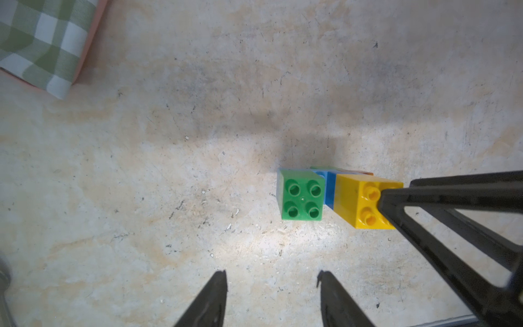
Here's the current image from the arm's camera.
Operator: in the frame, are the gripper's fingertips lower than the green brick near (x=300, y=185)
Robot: Yes.
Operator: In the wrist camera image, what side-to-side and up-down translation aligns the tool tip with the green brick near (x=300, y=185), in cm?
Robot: 2.4 to the right; 2.1 up
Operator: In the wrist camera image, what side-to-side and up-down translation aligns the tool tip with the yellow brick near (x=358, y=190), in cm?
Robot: 6.0 to the right; 2.4 up
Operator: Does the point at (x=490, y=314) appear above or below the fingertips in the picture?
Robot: Below.
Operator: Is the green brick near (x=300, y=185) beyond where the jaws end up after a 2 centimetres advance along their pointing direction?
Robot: Yes.
